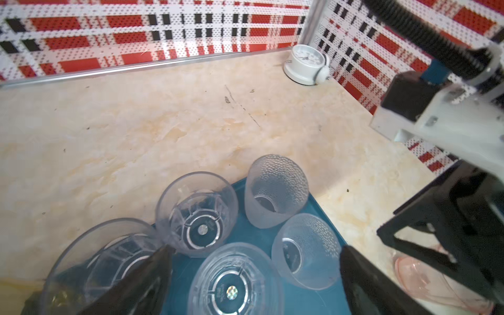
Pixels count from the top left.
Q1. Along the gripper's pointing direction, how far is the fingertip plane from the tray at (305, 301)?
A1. about 71 mm

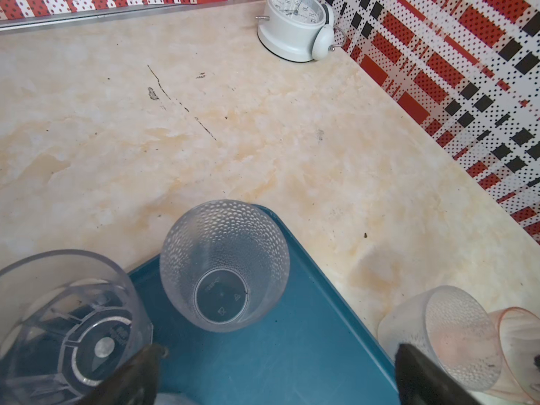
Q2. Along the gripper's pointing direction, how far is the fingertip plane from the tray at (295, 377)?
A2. about 77 mm

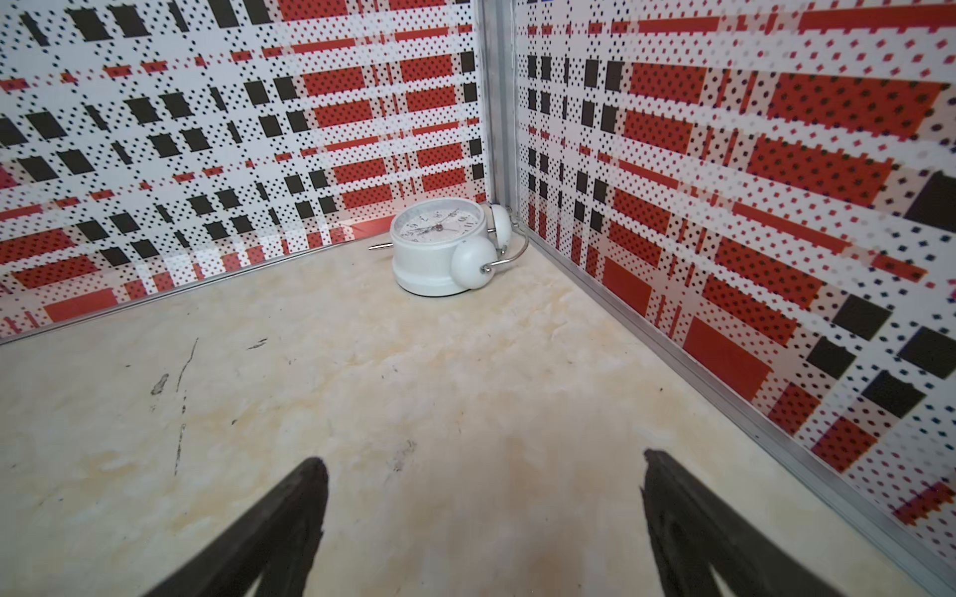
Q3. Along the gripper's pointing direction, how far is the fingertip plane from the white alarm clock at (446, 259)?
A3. about 245 mm

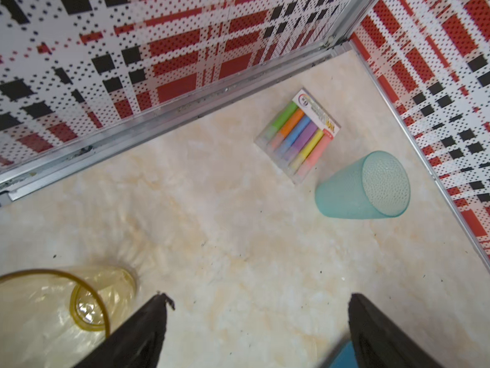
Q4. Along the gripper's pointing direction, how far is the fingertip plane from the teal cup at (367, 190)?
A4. about 157 mm

